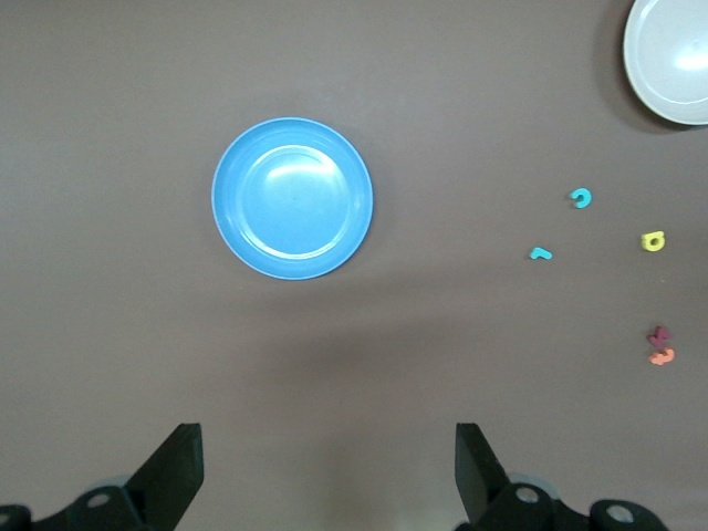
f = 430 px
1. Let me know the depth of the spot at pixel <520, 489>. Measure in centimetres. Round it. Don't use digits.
Eleven centimetres.
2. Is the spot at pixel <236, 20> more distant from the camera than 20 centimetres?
Yes.
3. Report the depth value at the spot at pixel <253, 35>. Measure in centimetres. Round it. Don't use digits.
Fifty-one centimetres.
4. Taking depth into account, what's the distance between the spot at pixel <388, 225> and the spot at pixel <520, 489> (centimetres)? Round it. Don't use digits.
Forty-six centimetres.
